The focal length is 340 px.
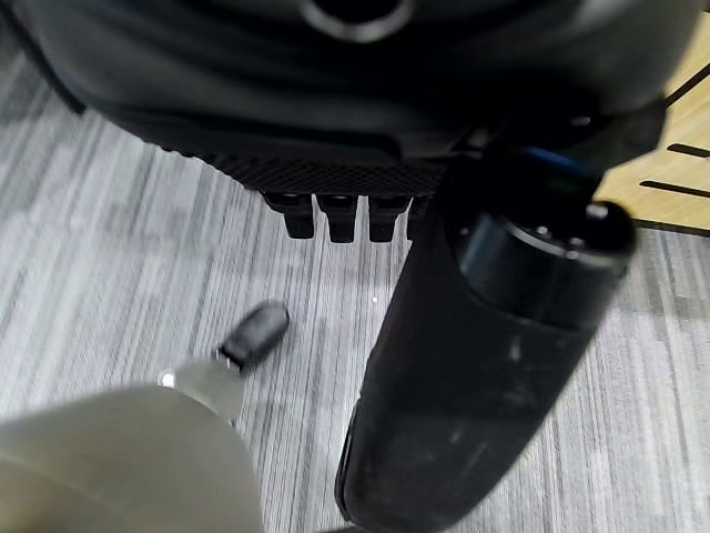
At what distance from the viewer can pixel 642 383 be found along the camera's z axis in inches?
27.76

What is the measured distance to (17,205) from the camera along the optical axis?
648mm

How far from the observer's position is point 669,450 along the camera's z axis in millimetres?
673

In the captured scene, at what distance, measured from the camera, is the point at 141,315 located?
2.012ft

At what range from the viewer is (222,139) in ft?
0.19

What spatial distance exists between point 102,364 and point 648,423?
1.04 m

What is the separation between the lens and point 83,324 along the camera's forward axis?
0.60 metres

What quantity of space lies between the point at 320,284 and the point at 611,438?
645 mm

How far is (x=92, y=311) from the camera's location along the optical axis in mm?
607

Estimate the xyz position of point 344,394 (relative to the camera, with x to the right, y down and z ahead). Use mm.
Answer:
(-50, 205, 615)

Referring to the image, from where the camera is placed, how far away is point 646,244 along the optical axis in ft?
2.67

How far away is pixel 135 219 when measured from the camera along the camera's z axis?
666 millimetres

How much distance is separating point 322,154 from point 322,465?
2.046ft

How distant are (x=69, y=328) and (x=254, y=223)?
0.37 metres

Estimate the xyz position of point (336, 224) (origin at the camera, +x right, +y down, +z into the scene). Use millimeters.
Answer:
(-16, -26, 154)

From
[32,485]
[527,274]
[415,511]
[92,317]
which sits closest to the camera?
[527,274]

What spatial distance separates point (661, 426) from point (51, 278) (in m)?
1.22

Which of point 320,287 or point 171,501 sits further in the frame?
point 320,287

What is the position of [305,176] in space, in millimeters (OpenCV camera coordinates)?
(-15, -24, 77)

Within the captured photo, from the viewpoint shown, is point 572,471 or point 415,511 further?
point 572,471

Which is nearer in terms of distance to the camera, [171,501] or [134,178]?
[171,501]

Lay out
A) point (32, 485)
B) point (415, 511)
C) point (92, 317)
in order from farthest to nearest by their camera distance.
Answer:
point (92, 317), point (32, 485), point (415, 511)
